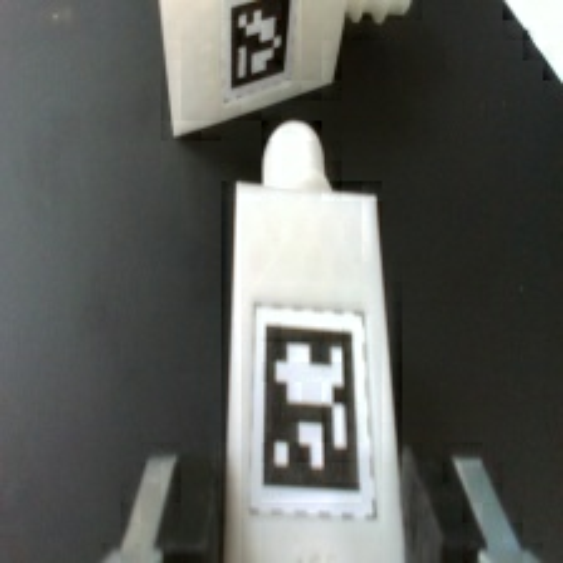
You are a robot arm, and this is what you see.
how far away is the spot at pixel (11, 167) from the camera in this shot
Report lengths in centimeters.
12.9 cm

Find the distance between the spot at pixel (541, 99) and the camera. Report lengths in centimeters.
17.0 cm

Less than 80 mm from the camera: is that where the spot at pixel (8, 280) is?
no

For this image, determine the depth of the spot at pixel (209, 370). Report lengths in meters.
0.119 m

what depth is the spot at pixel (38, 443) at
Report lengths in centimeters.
10.7 cm

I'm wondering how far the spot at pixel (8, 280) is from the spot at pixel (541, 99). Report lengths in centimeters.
20.3 cm

